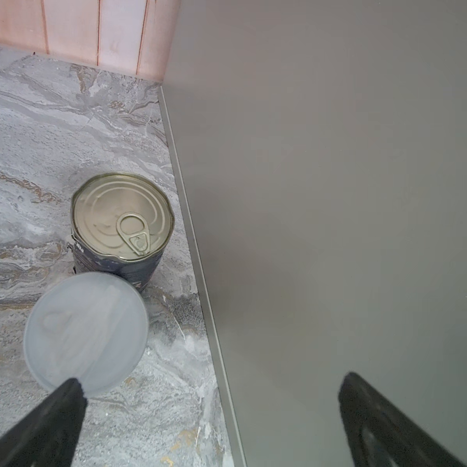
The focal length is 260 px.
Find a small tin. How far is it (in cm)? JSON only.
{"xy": [121, 209], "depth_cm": 19.7}
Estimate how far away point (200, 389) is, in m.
0.262
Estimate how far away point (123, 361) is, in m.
0.172
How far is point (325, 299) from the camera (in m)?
0.151
